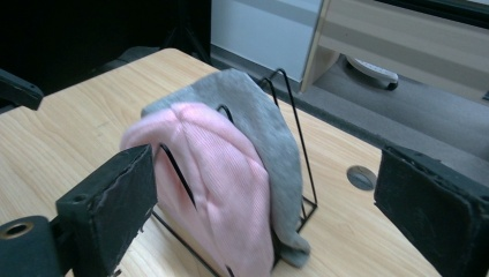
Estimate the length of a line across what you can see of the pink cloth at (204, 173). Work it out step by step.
Physical size ≈ 14.5 cm
Opposite edges: (147, 115), (271, 241)
Size in pixels = √((271 - 147)² + (241 - 115)²) = 177 px
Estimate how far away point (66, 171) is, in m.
0.364
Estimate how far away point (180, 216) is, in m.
0.246
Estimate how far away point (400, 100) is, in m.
1.575
